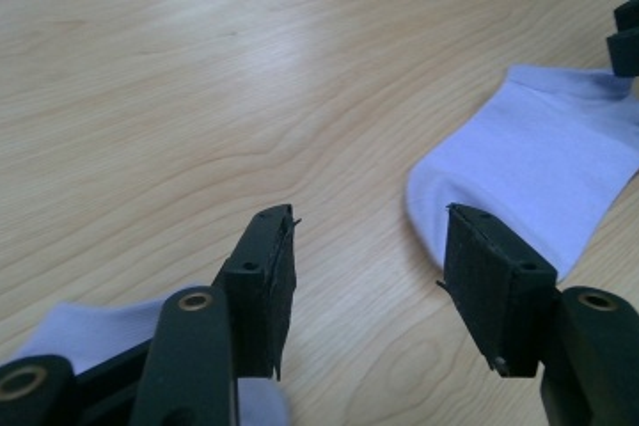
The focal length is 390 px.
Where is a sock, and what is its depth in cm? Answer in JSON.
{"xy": [538, 164], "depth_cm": 19.7}
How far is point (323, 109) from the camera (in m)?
0.213
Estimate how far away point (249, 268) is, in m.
0.074
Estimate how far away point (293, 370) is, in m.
0.140
